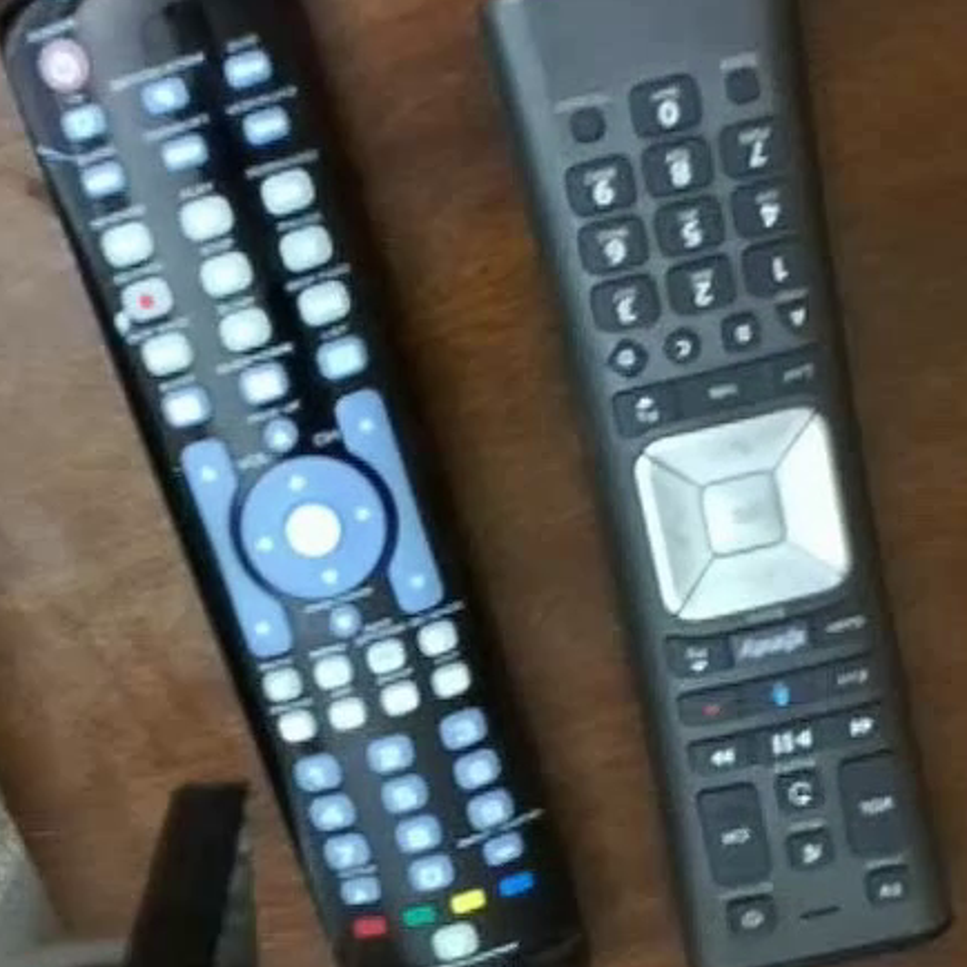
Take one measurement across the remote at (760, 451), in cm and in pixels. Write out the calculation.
Actual size: about 4.8 cm
Edge pixels: (598, 487), (857, 430)
Size in pixels = sqrt((857 - 598)^2 + (487 - 430)^2) = 265 px
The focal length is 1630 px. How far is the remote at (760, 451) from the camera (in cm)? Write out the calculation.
Distance = focal length * actual size / size in pixels = 1630 * 4.8 / 265 = 29.5 cm
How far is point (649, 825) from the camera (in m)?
0.34
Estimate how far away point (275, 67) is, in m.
0.28
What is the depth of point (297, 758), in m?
0.31
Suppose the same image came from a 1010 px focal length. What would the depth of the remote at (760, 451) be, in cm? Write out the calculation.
Distance = focal length * actual size / size in pixels = 1010 * 4.8 / 265 = 18.3 cm
